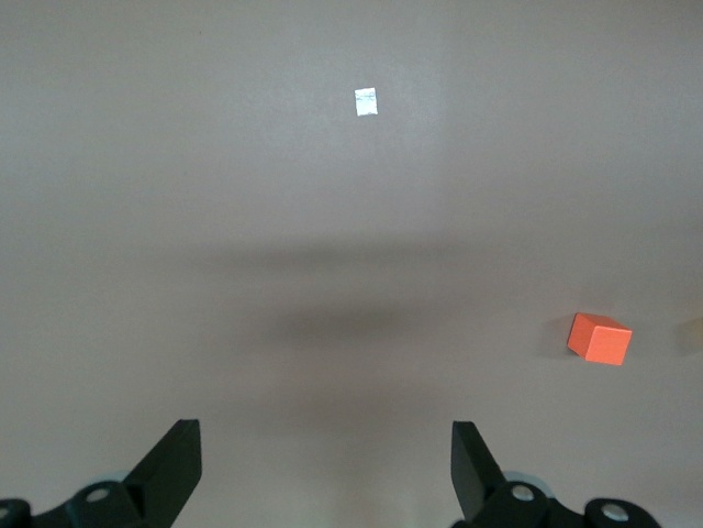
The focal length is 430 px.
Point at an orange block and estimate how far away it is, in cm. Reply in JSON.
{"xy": [599, 339], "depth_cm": 52.4}
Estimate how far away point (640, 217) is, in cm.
54.2
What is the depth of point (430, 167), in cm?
52.0
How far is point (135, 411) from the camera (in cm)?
59.1
